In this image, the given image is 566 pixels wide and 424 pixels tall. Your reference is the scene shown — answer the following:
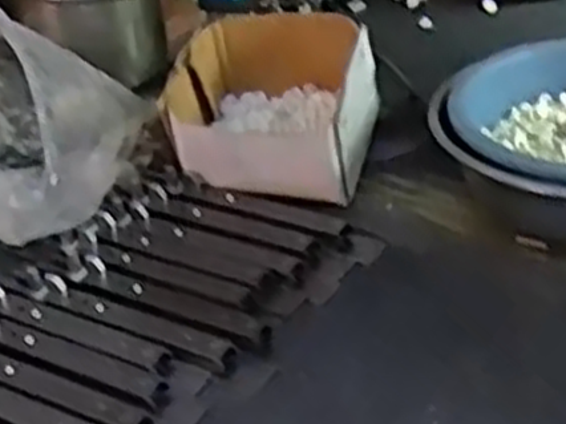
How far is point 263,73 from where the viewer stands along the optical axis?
0.84 m

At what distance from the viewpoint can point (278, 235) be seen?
68.5 centimetres

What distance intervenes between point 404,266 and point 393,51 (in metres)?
0.35

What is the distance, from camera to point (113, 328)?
614 millimetres

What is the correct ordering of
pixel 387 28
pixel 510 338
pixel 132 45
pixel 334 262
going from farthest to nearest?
pixel 387 28
pixel 132 45
pixel 334 262
pixel 510 338

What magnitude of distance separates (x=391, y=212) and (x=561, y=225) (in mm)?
122

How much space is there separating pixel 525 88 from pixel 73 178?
0.34m

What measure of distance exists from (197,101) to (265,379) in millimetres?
272

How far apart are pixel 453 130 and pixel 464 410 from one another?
8.27 inches

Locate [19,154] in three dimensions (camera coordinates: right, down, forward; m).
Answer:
(-0.202, -0.044, 0.792)

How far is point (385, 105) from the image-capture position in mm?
815

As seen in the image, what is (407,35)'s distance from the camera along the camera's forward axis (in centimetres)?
100.2

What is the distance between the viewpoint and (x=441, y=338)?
1.996 feet

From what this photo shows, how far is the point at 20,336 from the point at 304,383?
17.3 cm

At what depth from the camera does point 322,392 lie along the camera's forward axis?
0.57 meters

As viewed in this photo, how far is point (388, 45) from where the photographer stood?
98.4 centimetres

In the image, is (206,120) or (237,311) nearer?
(237,311)

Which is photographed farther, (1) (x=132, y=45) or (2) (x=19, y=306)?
(1) (x=132, y=45)

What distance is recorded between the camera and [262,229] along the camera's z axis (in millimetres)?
692

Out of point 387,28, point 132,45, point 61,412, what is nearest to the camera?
point 61,412

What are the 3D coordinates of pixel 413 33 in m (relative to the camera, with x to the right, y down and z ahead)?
(0.129, -0.175, 1.005)

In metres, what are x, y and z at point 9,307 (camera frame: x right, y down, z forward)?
(-0.167, 0.059, 0.632)

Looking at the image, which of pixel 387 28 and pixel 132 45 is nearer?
pixel 132 45
